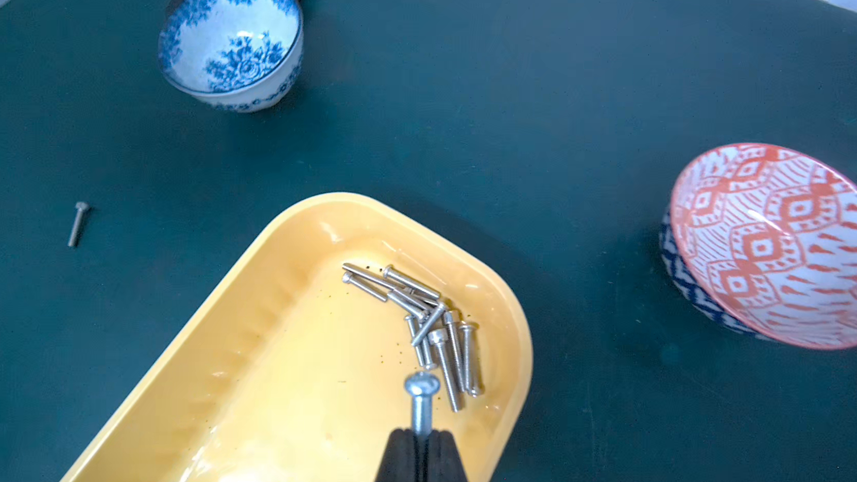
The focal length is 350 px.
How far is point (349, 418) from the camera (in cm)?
22.5
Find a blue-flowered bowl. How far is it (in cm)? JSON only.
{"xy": [233, 32], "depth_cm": 31.8}
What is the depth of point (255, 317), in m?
0.226
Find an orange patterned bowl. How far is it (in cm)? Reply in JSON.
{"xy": [785, 244], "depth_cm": 23.2}
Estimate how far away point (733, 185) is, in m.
0.237
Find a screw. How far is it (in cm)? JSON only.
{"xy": [81, 205], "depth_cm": 29.2}
